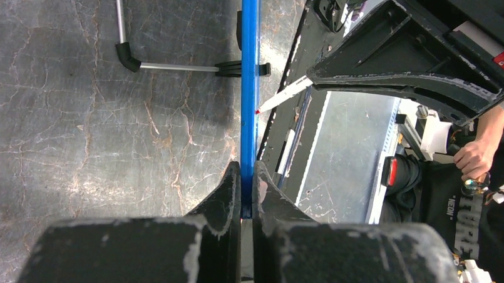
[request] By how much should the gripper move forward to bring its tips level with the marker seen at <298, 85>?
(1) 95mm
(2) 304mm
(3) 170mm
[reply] 1
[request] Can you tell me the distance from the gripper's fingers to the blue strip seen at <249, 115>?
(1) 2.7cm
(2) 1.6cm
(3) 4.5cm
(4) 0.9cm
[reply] 3
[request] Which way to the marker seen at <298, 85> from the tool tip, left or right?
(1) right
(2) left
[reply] 1
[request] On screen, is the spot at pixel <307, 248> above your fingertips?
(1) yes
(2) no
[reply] 2
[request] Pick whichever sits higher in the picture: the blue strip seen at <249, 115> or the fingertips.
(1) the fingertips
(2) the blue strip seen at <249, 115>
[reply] 2
